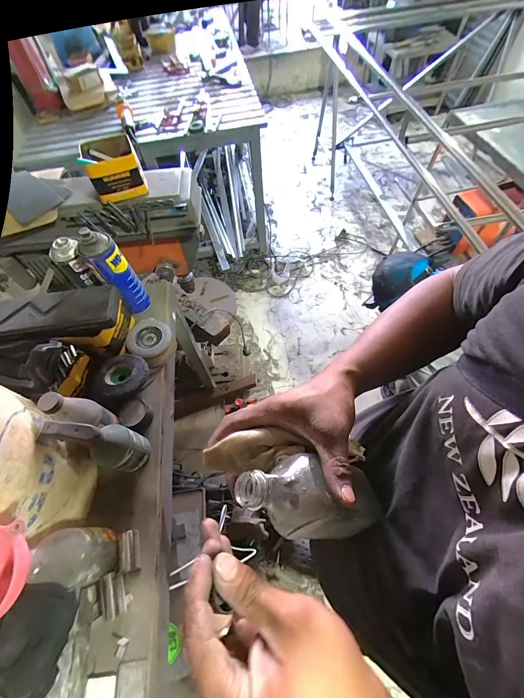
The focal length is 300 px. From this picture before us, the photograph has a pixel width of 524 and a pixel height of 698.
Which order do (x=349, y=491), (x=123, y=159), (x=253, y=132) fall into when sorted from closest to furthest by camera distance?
1. (x=349, y=491)
2. (x=123, y=159)
3. (x=253, y=132)

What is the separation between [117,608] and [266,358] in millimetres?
1378

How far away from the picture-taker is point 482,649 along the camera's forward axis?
187 millimetres

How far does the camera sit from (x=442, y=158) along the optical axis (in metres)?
1.930

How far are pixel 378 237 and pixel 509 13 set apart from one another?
1050 millimetres

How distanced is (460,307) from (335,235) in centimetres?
192.7

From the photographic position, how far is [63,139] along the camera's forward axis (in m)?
1.583

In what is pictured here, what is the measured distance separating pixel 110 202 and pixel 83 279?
0.749 ft

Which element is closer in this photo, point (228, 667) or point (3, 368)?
point (228, 667)

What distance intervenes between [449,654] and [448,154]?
2497 millimetres

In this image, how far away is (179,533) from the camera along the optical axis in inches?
29.22

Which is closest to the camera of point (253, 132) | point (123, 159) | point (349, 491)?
point (349, 491)

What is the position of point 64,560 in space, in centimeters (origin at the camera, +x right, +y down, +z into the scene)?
(-22.8, 24.4, 34.2)

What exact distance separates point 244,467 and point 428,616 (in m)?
0.190

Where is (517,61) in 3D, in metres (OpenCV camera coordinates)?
(1.265, -1.428, 1.472)

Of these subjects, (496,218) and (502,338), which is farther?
(496,218)

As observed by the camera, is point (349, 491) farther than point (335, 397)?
No

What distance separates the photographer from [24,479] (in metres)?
0.352

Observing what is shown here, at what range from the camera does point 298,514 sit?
0.833 ft

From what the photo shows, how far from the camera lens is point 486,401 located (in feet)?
0.767

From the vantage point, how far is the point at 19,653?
12.91 inches

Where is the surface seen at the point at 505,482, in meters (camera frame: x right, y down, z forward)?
(0.171, 0.094, 0.208)

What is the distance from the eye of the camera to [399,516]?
287 millimetres
